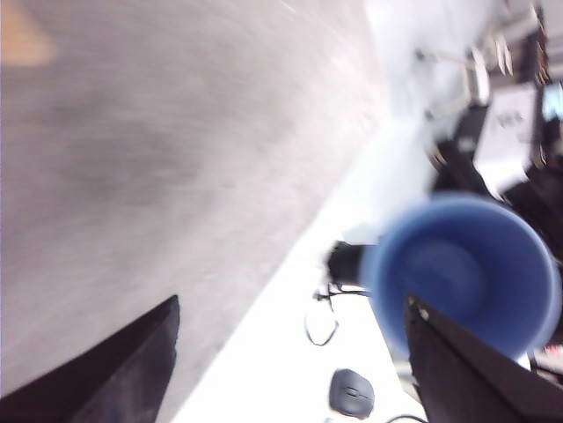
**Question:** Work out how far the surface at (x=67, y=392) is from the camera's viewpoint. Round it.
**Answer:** 0.07 metres.

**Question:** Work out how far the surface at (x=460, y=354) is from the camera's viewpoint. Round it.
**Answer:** 0.09 metres.

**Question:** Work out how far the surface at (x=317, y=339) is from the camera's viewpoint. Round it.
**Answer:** 0.53 metres.

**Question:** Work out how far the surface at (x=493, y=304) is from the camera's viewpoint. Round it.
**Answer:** 0.21 metres.

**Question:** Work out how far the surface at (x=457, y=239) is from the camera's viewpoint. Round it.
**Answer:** 0.22 metres.

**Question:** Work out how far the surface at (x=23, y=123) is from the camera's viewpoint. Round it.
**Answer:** 0.27 metres.

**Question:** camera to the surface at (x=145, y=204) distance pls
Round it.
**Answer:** 0.34 metres.

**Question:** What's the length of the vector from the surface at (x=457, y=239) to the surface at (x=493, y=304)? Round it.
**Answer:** 0.04 metres.

